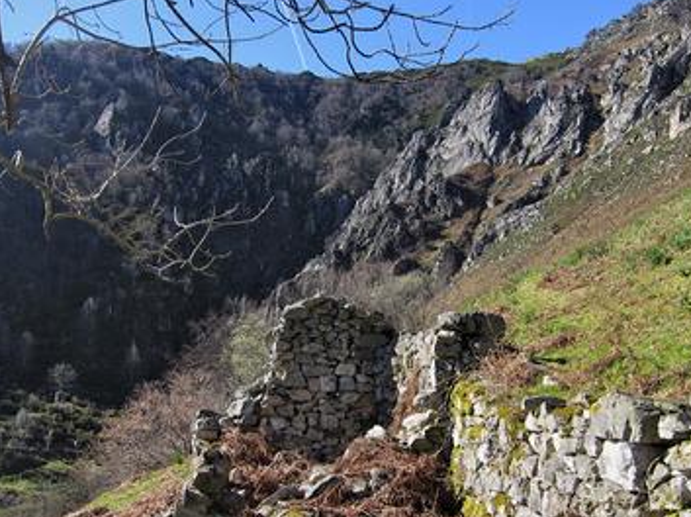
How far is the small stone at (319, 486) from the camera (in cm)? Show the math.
Edges: (303, 498), (338, 475)
True size ~ 38.8 cm
Size in pixels = sqrt((338 - 303)**2 + (498 - 475)**2) = 42 px
Focal length ~ 820 px
Depth = focal length * true size / size in pixels = 820 * 38.8 / 42 = 757.5 cm
